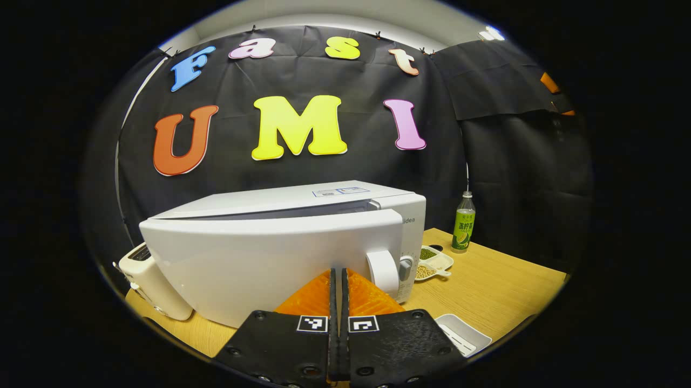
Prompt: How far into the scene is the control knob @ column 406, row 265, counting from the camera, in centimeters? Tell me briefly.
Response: About 19.9 centimetres from the camera.

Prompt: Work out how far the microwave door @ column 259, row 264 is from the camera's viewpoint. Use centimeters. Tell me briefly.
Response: Somewhere near 12.4 centimetres.

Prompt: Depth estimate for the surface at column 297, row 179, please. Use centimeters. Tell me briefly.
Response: Looks like 56.8 centimetres.

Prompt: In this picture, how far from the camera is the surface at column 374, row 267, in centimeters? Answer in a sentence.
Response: I'd say 12.9 centimetres.

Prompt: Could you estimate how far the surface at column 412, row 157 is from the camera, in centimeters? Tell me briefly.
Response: Maybe 69.1 centimetres.

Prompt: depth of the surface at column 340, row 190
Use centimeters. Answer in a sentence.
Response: I'd say 27.1 centimetres.

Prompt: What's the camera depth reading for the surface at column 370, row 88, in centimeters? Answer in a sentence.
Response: It's about 62.3 centimetres away.

